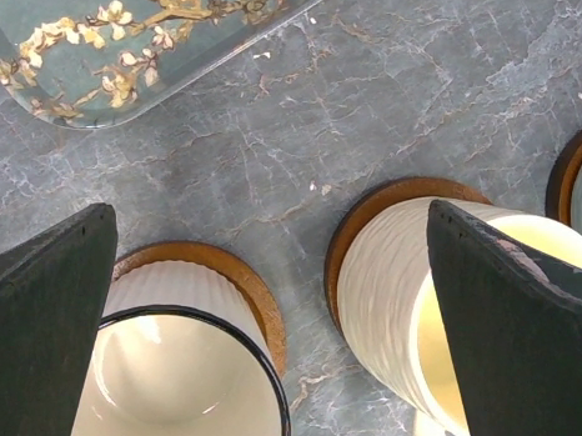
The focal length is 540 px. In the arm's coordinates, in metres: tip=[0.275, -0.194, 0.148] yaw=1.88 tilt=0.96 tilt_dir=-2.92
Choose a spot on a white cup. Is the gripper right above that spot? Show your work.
White cup: pixel (184, 384)
Spot straight below the gripper: (238, 201)
Error right in the image ≈ -0.028 m
Error up in the image ≈ -0.090 m
Image right, in the arm's axes = (cos(yaw), sin(yaw)) = (cos(1.88), sin(1.88)) = (-0.304, 0.953)
Image up, in the arm's axes = (-sin(yaw), cos(yaw)) = (-0.953, -0.304)
Move = error right × image right + error up × image up = -0.028 × (-0.304, 0.953) + (-0.090) × (-0.953, -0.304) = (0.094, 0.001) m
Target = tip + move = (0.275, -0.194) + (0.094, 0.001) = (0.369, -0.193) m
Length of the move = √(0.094² + 0.001²) = 0.094 m
Lined up (within 0.02 m)? 0.094 ≥ 0.02, so no
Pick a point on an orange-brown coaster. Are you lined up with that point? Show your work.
Orange-brown coaster: pixel (401, 190)
Spot straight below the gripper: (238, 201)
Error right in the image ≈ 0.087 m
Error up in the image ≈ 0.005 m
Image right, in the arm's axes = (cos(yaw), sin(yaw)) = (cos(1.88), sin(1.88)) = (-0.304, 0.953)
Image up, in the arm's axes = (-sin(yaw), cos(yaw)) = (-0.953, -0.304)
Move = error right × image right + error up × image up = 0.087 × (-0.304, 0.953) + 0.005 × (-0.953, -0.304) = (-0.031, 0.081) m
Target = tip + move = (0.275, -0.194) + (-0.031, 0.081) = (0.244, -0.113) m
Length of the move = √((-0.031)² + 0.081²) = 0.087 m
Lined up (within 0.02 m)? 0.087 ≥ 0.02, so no
